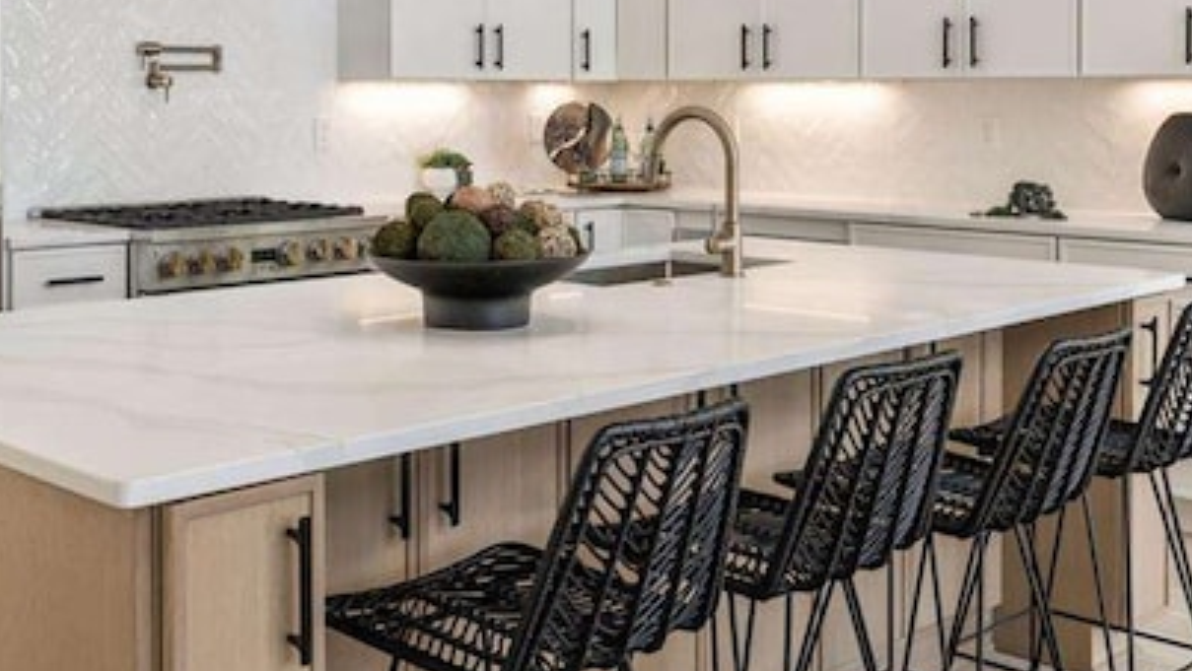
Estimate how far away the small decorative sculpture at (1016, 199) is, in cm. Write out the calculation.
Endpoints: (973, 214), (1065, 218)
Real size ≈ 31.1 cm
Size in the image = √((1065 − 973)² + (218 − 214)²) = 92 px
Focal length ≈ 1600 px
Depth = focal length × real size / size in the image = 1600 × 31.1 / 92 = 540.9 cm
